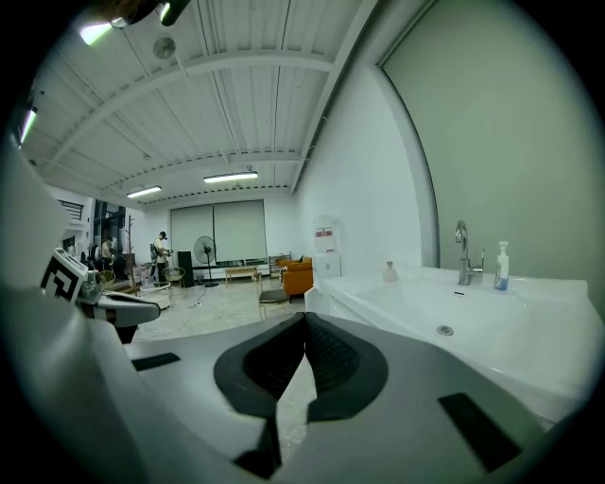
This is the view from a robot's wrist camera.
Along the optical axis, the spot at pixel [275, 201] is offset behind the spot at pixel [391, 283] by 3.92 meters.
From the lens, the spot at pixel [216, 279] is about 3.99 meters away.
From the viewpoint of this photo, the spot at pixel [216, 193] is 4.18 meters away.
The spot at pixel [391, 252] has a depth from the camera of 0.88 meters.
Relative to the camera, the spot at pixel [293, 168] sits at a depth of 3.54 meters.
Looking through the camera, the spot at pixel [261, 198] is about 4.44 meters away.
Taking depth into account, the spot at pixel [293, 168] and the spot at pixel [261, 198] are 1.53 meters apart.
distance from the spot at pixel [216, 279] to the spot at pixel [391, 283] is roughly 4.72 meters
